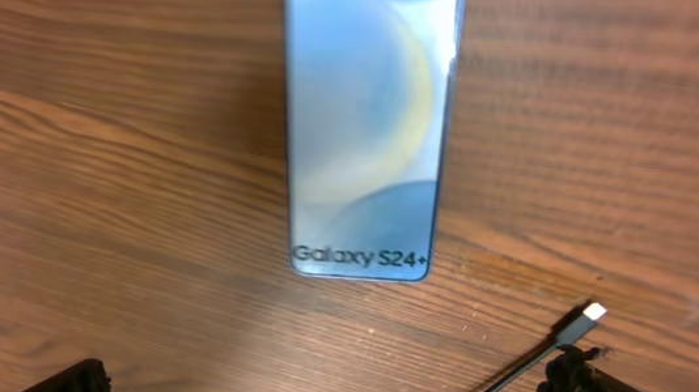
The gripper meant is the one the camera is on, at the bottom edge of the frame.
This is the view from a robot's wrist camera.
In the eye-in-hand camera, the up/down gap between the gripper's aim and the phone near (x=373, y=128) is 29 mm up.
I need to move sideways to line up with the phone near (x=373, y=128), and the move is 28 mm to the right.
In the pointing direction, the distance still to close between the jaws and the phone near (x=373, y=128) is 130 mm.
